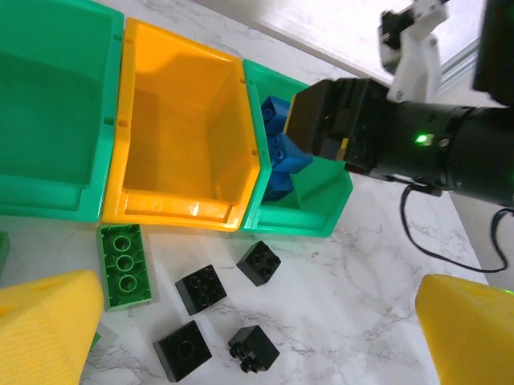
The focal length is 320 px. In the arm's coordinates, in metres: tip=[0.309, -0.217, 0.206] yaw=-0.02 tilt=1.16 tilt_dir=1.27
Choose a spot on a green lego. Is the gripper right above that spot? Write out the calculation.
Green lego: pixel (124, 267)
Spot straight below the gripper: (121, 344)
Gap right in the picture ≈ -0.012 m
Gap up in the picture ≈ 0.054 m
Picture right, in the arm's axes = (cos(yaw), sin(yaw)) = (cos(-0.02), sin(-0.02)) = (1.000, -0.020)
Picture up, in the arm's axes = (-sin(yaw), cos(yaw)) = (0.020, 1.000)
Move = gap right × picture right + gap up × picture up = -0.012 × (1.000, -0.020) + 0.054 × (0.020, 1.000) = (-0.011, 0.054) m
New position = tip + move = (0.309, -0.217) + (-0.011, 0.054) = (0.298, -0.163) m
Distance to move = √((-0.011)² + 0.054²) = 0.055 m
Lined up (within 0.02 m)? 0.055 ≥ 0.02, so no
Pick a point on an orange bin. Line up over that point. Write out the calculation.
Orange bin: pixel (177, 136)
Spot straight below the gripper: (121, 344)
Gap right in the picture ≈ 0.010 m
Gap up in the picture ≈ 0.208 m
Picture right, in the arm's axes = (cos(yaw), sin(yaw)) = (cos(-0.02), sin(-0.02)) = (1.000, -0.020)
Picture up, in the arm's axes = (-sin(yaw), cos(yaw)) = (0.020, 1.000)
Move = gap right × picture right + gap up × picture up = 0.010 × (1.000, -0.020) + 0.208 × (0.020, 1.000) = (0.014, 0.208) m
New position = tip + move = (0.309, -0.217) + (0.014, 0.208) = (0.323, -0.009) m
Distance to move = √(0.014² + 0.208²) = 0.208 m
Lined up already (within 0.02 m)? 0.208 ≥ 0.02, so no
